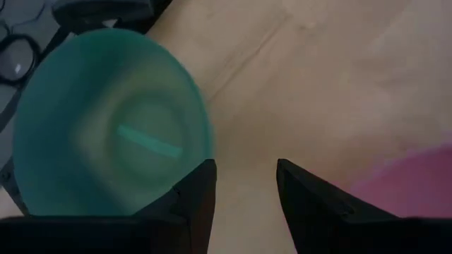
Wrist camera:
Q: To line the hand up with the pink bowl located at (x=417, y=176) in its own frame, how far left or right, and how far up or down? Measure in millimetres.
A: Right 134 millimetres, down 37 millimetres
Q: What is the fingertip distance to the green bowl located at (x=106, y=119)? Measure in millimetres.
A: Roughly 168 millimetres
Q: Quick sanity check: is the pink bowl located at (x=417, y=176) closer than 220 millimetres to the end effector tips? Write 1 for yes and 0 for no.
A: 1
